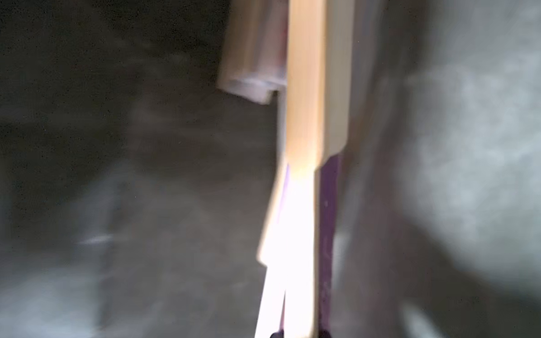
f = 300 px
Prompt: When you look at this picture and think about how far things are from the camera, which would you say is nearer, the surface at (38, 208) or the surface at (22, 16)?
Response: surface at (38, 208)

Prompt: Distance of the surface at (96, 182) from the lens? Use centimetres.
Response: 16.5

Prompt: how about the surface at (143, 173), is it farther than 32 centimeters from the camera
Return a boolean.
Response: false

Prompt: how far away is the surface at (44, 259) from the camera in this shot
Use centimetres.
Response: 14.4

